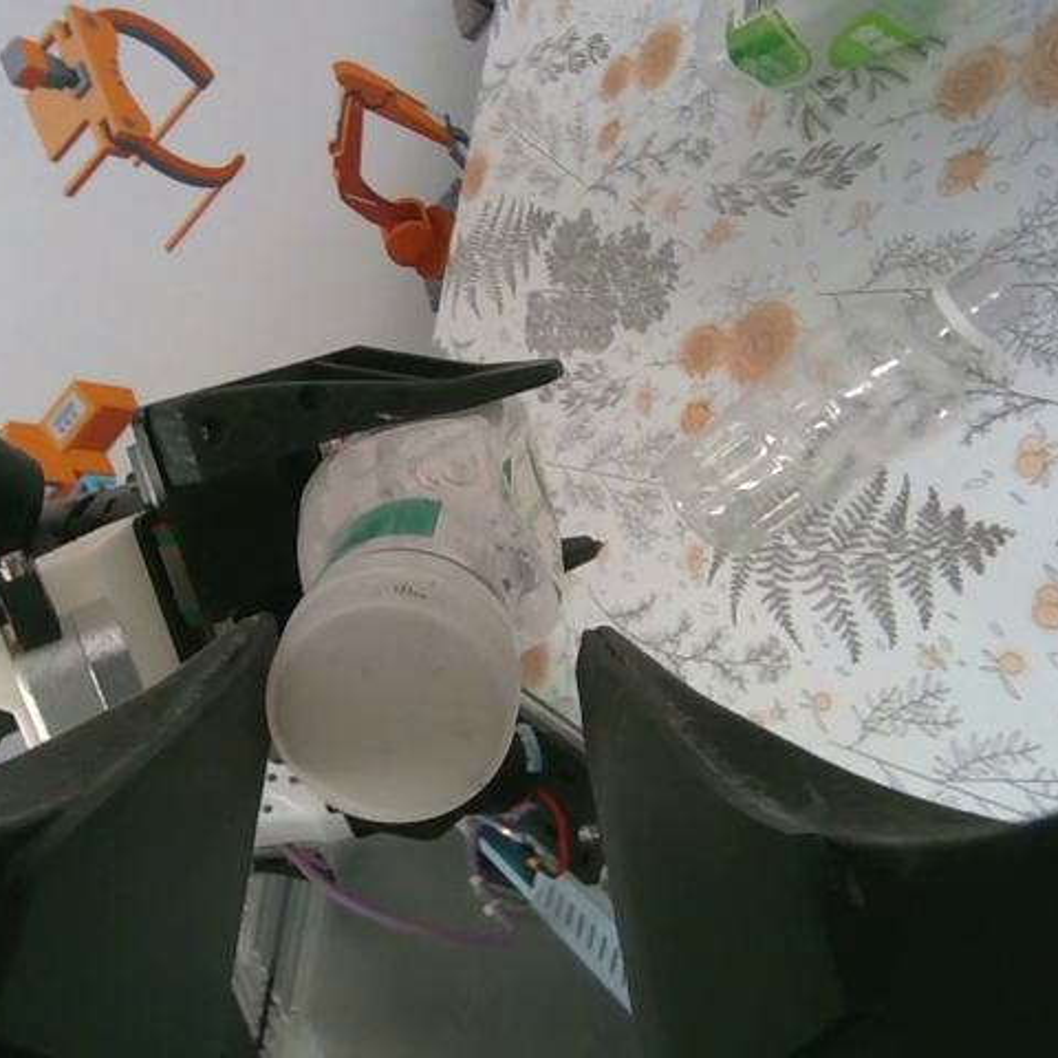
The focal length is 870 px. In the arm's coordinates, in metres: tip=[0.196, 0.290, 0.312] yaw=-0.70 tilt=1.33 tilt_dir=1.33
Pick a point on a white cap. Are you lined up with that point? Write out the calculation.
White cap: at (395, 671)
Spot straight below the gripper: (426, 636)
Gap right in the picture ≈ 0.013 m (measured parallel to the ground, though from here the point appears left of the landing spot)
Gap up in the picture ≈ -0.006 m
Picture right, in the arm's axes = (cos(yaw), sin(yaw)) = (cos(-0.70), sin(-0.70)) = (0.765, -0.644)
Picture up, in the arm's axes = (-sin(yaw), cos(yaw)) = (0.644, 0.765)
Move = gap right · picture right + gap up · picture up = 0.013 · (0.765, -0.644) + (-0.006) · (0.644, 0.765) = (0.006, -0.013) m
Target = tip + move = (0.196, 0.290) + (0.006, -0.013) = (0.202, 0.277) m
Distance to move = √(0.006² + (-0.013)²) = 0.014 m
Lined up (within 0.02 m)? 0.014 < 0.02, so yes
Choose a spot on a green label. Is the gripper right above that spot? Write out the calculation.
Green label: at (404, 516)
Spot straight below the gripper: (426, 636)
Gap right in the picture ≈ -0.020 m
Gap up in the picture ≈ 0.026 m
Picture right, in the arm's axes = (cos(yaw), sin(yaw)) = (cos(-0.70), sin(-0.70)) = (0.765, -0.644)
Picture up, in the arm's axes = (-sin(yaw), cos(yaw)) = (0.644, 0.765)
Move = gap right · picture right + gap up · picture up = -0.020 · (0.765, -0.644) + 0.026 · (0.644, 0.765) = (0.001, 0.033) m
Target = tip + move = (0.196, 0.290) + (0.001, 0.033) = (0.197, 0.323) m
Distance to move = √(0.001² + 0.033²) = 0.033 m
Lined up (within 0.02 m)? 0.033 ≥ 0.02, so no
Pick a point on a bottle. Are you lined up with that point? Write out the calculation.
Bottle: at (869, 384)
Spot straight below the gripper: (426, 636)
Gap right in the picture ≈ -0.102 m (measured parallel to the ground, though from here the point appears right of the landing spot)
Gap up in the picture ≈ 0.132 m
Picture right, in the arm's axes = (cos(yaw), sin(yaw)) = (cos(-0.70), sin(-0.70)) = (0.765, -0.644)
Picture up, in the arm's axes = (-sin(yaw), cos(yaw)) = (0.644, 0.765)
Move = gap right · picture right + gap up · picture up = -0.102 · (0.765, -0.644) + 0.132 · (0.644, 0.765) = (0.007, 0.167) m
Target = tip + move = (0.196, 0.290) + (0.007, 0.167) = (0.203, 0.457) m
Distance to move = √(0.007² + 0.167²) = 0.167 m
Lined up (within 0.02 m)? 0.167 ≥ 0.02, so no
